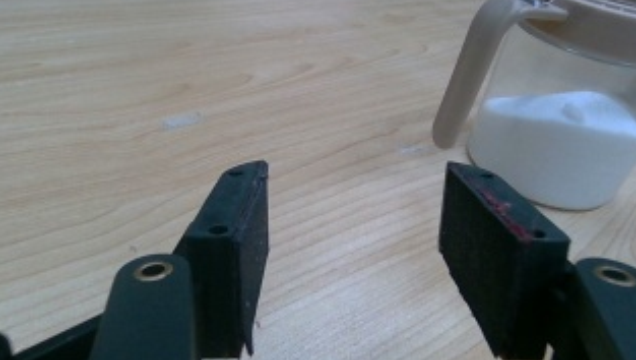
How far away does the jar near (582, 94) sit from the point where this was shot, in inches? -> 7.3 in
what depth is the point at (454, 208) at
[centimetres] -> 9.7 cm
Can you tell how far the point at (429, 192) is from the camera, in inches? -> 8.5 in
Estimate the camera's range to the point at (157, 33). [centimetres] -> 32.9 cm
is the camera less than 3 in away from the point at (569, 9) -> nope
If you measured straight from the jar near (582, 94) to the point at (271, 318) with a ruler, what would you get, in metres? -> 0.156 m
